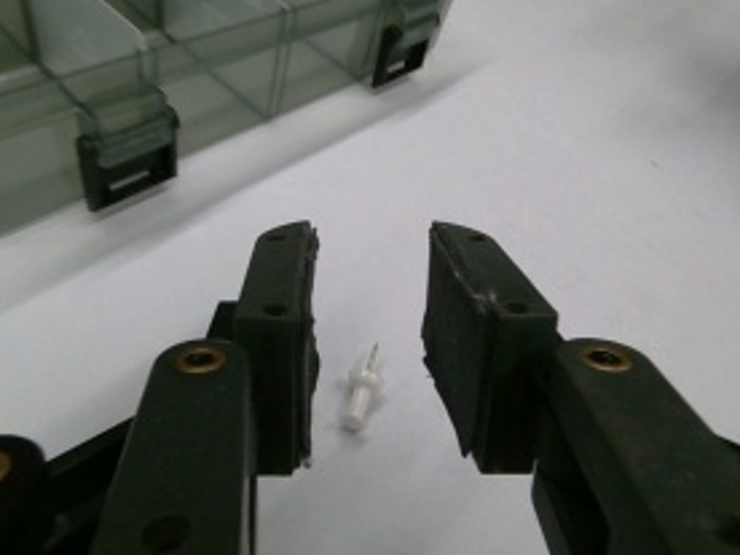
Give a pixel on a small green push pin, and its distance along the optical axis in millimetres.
no small green push pin visible
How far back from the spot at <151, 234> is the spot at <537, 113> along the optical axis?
89 mm
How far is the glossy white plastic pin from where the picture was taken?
143 mm
